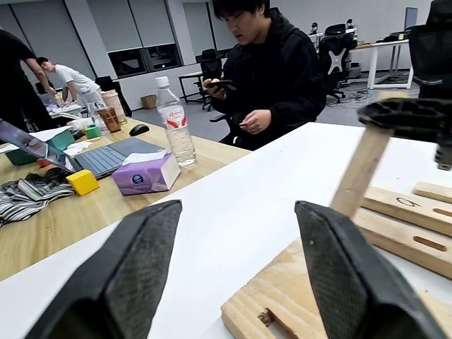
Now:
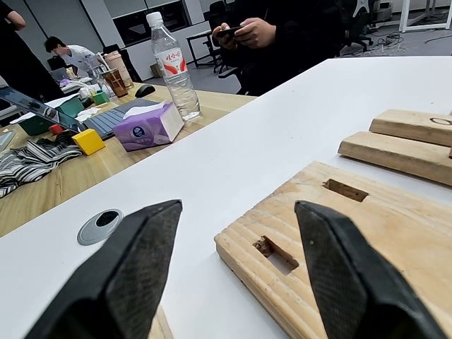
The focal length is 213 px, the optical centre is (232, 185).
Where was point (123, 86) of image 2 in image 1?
[117, 122]
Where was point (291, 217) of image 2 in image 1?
[289, 289]
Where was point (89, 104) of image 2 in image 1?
[79, 136]
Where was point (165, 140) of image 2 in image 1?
[163, 187]
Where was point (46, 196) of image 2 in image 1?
[36, 240]
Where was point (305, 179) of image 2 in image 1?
[299, 250]
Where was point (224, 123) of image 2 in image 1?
[220, 176]
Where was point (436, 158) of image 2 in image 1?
[403, 239]
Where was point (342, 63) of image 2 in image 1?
[322, 128]
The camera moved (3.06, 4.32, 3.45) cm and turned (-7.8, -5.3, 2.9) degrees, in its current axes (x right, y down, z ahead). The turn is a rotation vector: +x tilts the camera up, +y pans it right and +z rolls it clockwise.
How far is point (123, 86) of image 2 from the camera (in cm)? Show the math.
Same point in image 1: (117, 122)
Lens distortion: small
Corrected for the turn = (117, 122) rotated by (7.8, 5.3, -2.9) degrees = (133, 98)
Disparity in y = 98 - 86 = 12 px
Pixels from centre = 98 - 185 = -87 px
Depth = (focal length * move down - pixels from centre * move ahead) / disparity = (213 * 4.32 - (-87) * 3.45) / 12 = (920.16 - (-300.15)) / 12 = 1220.31 / 12 = 101.7 cm
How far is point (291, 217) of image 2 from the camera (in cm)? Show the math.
Same point in image 1: (289, 289)
Lens distortion: small
Corrected for the turn = (289, 289) rotated by (7.8, 5.3, -2.9) degrees = (311, 254)
Disparity in y = 254 - 217 = 37 px
Pixels from centre = 254 - 185 = 69 px
Depth = (focal length * move down - pixels from centre * move ahead) / disparity = (213 * 4.32 - 69 * 3.45) / 37 = (920.16 - 238.05) / 37 = 682.11 / 37 = 18.4 cm
